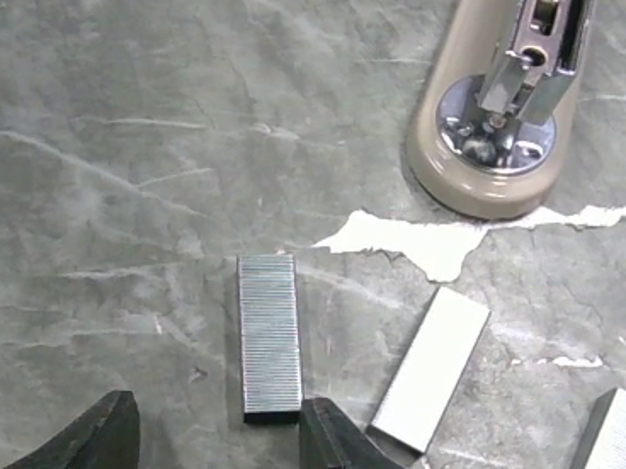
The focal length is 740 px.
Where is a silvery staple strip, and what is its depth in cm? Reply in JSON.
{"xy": [431, 369], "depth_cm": 15.5}
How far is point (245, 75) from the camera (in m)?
0.189
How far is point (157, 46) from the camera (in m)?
0.192
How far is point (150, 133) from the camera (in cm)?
18.2
